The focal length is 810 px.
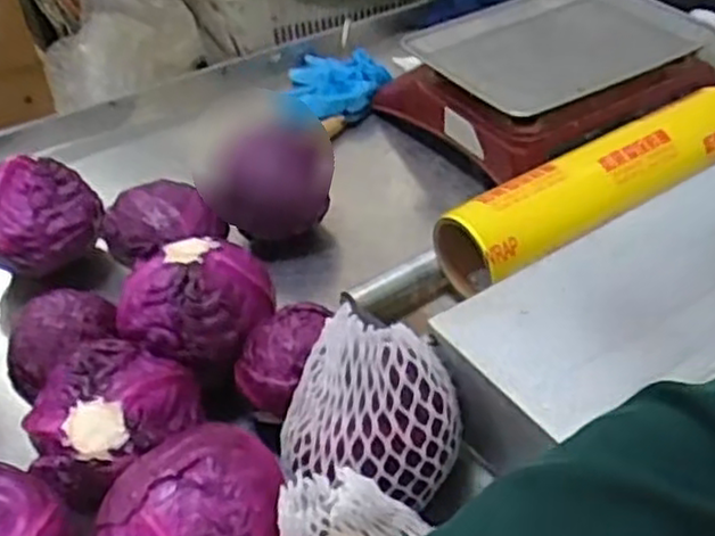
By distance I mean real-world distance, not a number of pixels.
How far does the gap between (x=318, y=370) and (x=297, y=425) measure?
0.137ft

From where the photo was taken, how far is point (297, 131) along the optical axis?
111.6cm

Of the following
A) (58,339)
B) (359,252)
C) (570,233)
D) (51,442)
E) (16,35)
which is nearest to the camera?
(51,442)

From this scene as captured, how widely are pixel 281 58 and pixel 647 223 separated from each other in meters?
0.717

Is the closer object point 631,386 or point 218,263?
point 631,386

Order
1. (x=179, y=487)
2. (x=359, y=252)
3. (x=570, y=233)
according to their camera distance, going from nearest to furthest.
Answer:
(x=179, y=487)
(x=570, y=233)
(x=359, y=252)

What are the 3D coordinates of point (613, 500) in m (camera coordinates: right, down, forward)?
(0.102, 0.093, 0.313)

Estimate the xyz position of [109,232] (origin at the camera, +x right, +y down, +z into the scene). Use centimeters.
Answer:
(-24.2, -3.4, 83.0)

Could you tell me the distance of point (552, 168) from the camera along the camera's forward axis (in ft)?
2.520

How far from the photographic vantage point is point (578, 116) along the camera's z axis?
0.947 m

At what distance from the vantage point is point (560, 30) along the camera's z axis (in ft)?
3.744

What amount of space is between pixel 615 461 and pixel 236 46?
1.368 meters

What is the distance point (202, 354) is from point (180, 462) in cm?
16.4

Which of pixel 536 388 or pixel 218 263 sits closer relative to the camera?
pixel 536 388

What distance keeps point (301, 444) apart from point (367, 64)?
72.6 centimetres

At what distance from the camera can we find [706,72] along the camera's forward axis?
104.7cm

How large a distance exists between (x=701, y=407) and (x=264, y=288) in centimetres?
46.2

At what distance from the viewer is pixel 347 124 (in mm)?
1109

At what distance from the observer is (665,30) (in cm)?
111.3

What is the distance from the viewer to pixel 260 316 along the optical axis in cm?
70.2

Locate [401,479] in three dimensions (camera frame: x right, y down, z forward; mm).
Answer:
(30, 146, 554)

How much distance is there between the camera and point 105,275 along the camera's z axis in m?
0.929

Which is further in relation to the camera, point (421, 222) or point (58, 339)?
point (421, 222)
